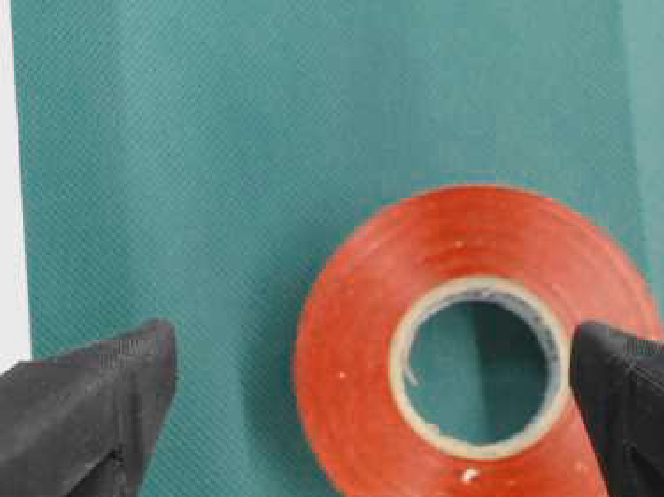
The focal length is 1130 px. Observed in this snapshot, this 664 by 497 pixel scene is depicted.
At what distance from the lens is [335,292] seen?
228 millimetres

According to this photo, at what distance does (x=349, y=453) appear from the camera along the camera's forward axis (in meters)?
0.22

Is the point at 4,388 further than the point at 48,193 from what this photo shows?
No

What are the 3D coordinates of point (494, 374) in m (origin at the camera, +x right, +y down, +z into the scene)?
(0.035, 0.027, 0.242)

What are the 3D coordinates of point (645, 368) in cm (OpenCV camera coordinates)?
(3.7, 1.4, 13.4)

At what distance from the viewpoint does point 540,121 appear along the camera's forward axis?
0.25 m

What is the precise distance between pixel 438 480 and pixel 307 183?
0.237ft

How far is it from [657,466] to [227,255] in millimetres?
135

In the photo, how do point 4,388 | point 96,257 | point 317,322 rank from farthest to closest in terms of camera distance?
point 96,257
point 317,322
point 4,388

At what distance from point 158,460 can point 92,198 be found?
60mm

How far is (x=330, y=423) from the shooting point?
0.22m

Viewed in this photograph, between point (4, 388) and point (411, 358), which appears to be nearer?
point (4, 388)

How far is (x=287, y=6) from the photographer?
0.26 metres

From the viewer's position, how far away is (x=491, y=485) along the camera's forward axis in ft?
0.72

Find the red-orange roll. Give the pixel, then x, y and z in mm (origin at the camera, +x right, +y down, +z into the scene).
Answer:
[478,367], at (32, 26, 243)

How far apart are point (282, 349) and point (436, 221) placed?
0.145ft

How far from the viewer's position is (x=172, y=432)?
24.0 cm

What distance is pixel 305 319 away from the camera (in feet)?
0.74
